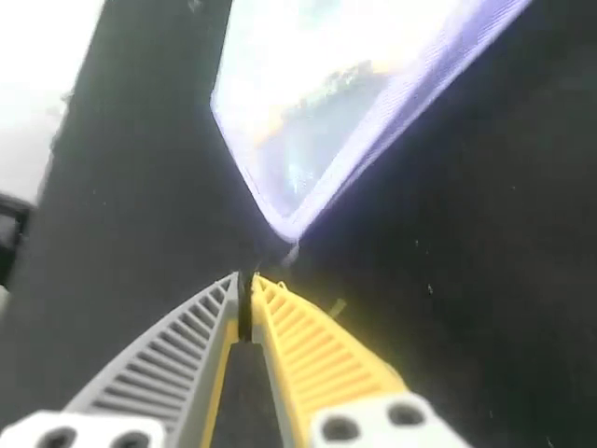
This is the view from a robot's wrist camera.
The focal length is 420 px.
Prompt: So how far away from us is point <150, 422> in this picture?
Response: 7.3 cm

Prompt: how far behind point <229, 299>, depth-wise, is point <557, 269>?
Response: 3.7 cm

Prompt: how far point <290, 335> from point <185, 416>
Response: 3.3 cm

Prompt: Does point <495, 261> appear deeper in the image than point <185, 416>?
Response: Yes

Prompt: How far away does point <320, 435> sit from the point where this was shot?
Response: 7.3 cm

